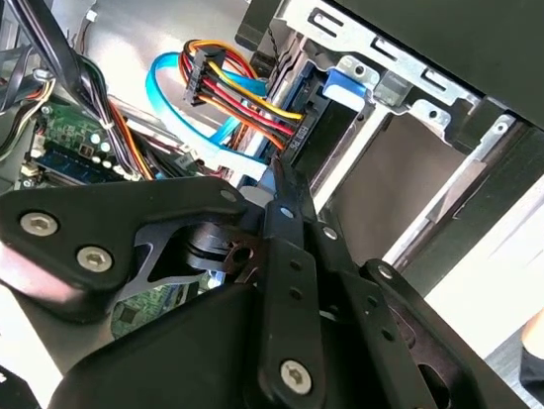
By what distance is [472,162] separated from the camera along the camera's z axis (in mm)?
163

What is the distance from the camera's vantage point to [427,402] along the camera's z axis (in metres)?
0.071

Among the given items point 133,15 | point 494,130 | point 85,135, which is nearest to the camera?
point 494,130

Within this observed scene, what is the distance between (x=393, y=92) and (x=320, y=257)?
0.083 metres

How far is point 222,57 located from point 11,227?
0.393 ft

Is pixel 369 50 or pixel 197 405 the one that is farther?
pixel 369 50

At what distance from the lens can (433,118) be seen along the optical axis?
16.2cm

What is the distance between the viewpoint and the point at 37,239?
67 millimetres

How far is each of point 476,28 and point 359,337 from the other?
4.43 inches

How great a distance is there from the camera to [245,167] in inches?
7.06

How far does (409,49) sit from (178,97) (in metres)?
0.217

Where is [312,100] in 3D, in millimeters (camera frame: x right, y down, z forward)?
(17, -43, 165)

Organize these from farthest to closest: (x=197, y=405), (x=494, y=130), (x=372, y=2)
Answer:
(x=494, y=130), (x=372, y=2), (x=197, y=405)

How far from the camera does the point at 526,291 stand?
1.340 ft

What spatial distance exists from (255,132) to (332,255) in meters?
0.086

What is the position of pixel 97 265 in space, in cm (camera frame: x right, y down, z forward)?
(-3.2, 1.1, 6.9)

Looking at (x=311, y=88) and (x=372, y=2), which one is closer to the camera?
(x=372, y=2)

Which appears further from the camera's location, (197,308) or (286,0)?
(286,0)

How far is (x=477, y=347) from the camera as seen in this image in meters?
0.447

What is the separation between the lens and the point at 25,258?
64mm

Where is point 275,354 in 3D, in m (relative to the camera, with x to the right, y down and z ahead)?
(0.001, 0.025, 0.066)

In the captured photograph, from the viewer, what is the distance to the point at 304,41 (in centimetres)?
18.3

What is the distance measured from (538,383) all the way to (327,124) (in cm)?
62.8
